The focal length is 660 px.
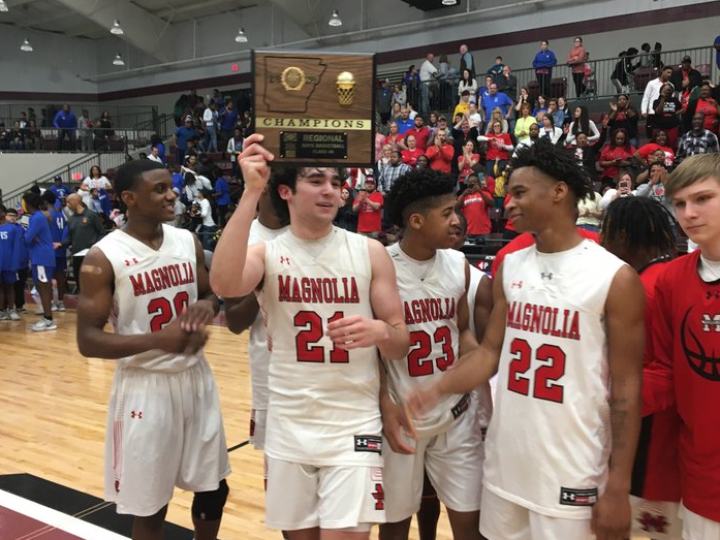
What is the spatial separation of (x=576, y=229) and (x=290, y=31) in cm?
2173

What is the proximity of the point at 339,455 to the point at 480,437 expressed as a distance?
2.34ft

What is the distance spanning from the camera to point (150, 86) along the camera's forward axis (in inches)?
1059

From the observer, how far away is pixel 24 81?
27349 millimetres

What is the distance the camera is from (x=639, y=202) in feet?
8.83

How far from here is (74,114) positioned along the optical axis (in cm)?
2781

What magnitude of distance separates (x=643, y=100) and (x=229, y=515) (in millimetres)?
10639

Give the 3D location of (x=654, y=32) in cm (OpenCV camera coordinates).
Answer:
(706, -570, 1576)

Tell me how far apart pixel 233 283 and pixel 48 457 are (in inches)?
147

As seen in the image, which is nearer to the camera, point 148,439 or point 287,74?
point 287,74

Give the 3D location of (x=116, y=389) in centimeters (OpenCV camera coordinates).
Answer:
(-108, 53, 295)

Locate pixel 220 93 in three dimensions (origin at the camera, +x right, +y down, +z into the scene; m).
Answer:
(-4.89, -6.21, 23.27)

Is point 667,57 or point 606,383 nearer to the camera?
point 606,383

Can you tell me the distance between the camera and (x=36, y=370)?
25.9 feet

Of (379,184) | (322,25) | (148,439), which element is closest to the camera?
(148,439)

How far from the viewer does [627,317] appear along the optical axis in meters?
2.14

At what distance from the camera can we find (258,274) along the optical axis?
7.92 ft

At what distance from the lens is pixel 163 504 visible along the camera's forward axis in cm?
288

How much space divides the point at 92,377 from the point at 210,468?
5.14 meters

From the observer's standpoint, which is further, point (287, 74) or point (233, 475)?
point (233, 475)

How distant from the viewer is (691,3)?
15.0 metres

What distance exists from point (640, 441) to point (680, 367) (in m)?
0.38

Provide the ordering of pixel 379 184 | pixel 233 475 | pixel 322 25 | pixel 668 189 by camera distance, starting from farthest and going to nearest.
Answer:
1. pixel 322 25
2. pixel 379 184
3. pixel 233 475
4. pixel 668 189
